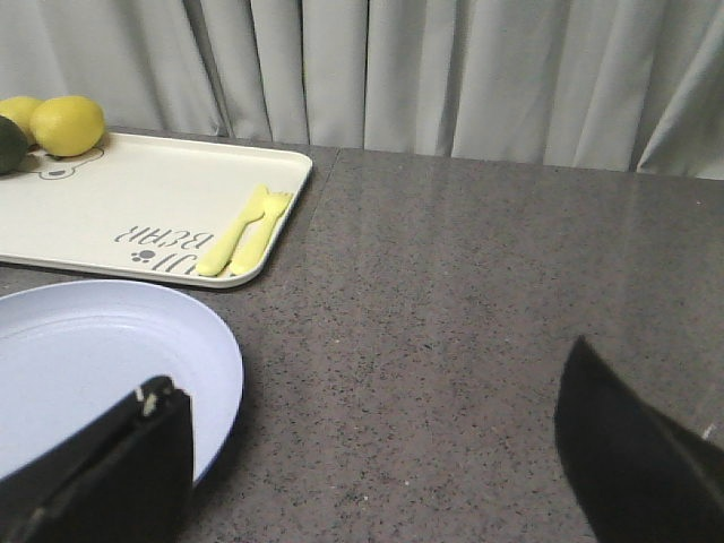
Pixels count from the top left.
For my depth test, please say which of point (36, 317) and point (500, 162) is the farther object. Answer: Looks like point (500, 162).
For my depth test, please say which of point (701, 313) and point (126, 63) is the farther object. Answer: Looks like point (126, 63).
For my depth test, please say which of point (549, 354) and point (54, 425) is the farther object. Answer: Looks like point (549, 354).
Tell me the distance from the viewpoint to point (432, 378). (Unit: inches) Answer: 15.2 inches or so.
If I drew a straight line from point (500, 162) to point (701, 313), how long would it be, in inches? Answer: 12.1 inches
